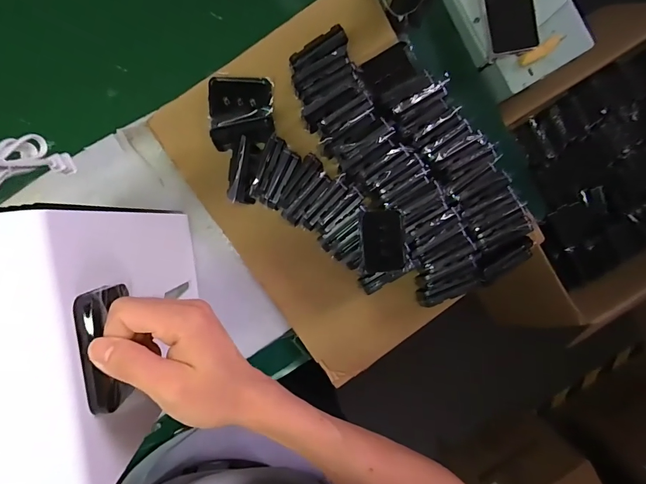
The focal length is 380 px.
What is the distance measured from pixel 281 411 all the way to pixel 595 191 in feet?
2.639

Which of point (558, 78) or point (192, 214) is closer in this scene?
point (192, 214)

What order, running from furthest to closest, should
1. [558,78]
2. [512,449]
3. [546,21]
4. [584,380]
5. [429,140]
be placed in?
[584,380], [512,449], [558,78], [546,21], [429,140]

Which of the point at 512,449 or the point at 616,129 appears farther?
the point at 512,449

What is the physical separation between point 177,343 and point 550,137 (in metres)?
0.795

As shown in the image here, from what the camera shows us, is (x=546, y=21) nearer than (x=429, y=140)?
No

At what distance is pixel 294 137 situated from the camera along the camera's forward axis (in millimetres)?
567

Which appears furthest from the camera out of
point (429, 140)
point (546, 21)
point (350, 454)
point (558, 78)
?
point (558, 78)

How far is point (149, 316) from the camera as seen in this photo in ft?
0.818

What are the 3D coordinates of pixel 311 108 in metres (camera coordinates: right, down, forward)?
(-0.016, -0.181, 0.513)

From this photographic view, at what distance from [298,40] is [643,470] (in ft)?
5.529

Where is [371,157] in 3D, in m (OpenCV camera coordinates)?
(0.067, -0.117, 0.522)

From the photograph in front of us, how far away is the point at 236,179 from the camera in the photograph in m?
0.509

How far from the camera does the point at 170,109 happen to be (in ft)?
1.767

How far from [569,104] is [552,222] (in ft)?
0.803

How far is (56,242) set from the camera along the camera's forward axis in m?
0.237

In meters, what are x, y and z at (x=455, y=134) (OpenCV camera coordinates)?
(0.186, -0.150, 0.527)

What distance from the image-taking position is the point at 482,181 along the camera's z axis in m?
0.533

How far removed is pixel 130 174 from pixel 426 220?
0.432 metres

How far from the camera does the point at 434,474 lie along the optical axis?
0.333 metres

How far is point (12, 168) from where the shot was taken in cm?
36.3

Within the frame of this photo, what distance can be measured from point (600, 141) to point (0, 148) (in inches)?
37.90

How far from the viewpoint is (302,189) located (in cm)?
51.3
